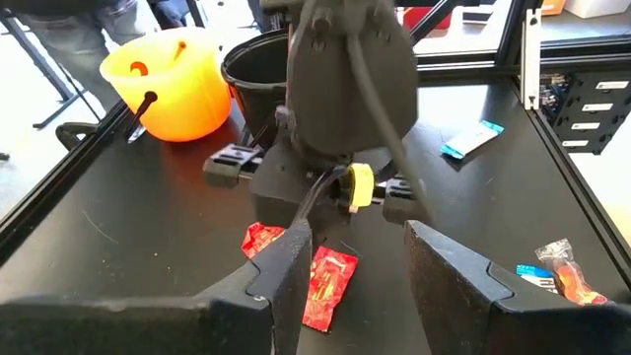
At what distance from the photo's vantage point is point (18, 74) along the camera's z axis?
9.813 ft

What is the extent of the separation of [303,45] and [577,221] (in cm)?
36.9

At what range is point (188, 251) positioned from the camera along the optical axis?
38.1 centimetres

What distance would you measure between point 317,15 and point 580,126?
2.253 feet

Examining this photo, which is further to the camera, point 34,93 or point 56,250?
point 34,93

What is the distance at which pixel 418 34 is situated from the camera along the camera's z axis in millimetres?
542

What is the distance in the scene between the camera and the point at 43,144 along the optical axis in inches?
87.23

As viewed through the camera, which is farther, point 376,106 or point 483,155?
point 483,155

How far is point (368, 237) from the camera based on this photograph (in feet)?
1.196

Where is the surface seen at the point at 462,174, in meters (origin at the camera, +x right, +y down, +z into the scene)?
(0.188, -0.008, 0.413)

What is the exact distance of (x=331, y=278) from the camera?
1.074 feet

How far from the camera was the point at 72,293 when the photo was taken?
0.360 m

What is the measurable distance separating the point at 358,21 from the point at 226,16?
106.06 inches

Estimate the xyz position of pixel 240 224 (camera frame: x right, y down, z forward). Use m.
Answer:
(-0.098, 0.055, 0.401)

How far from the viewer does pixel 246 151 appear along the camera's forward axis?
10.77 inches

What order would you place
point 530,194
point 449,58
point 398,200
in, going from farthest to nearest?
1. point 449,58
2. point 530,194
3. point 398,200

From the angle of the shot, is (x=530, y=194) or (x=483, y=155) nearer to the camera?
(x=530, y=194)

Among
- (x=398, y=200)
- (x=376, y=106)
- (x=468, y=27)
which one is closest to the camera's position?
(x=376, y=106)

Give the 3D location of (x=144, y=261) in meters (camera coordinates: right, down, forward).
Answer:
(-0.208, 0.097, 0.379)

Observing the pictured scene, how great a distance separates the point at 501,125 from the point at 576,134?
274mm

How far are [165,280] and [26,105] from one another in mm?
3295

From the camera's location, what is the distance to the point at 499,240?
34.1cm

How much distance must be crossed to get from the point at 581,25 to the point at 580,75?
2.683m
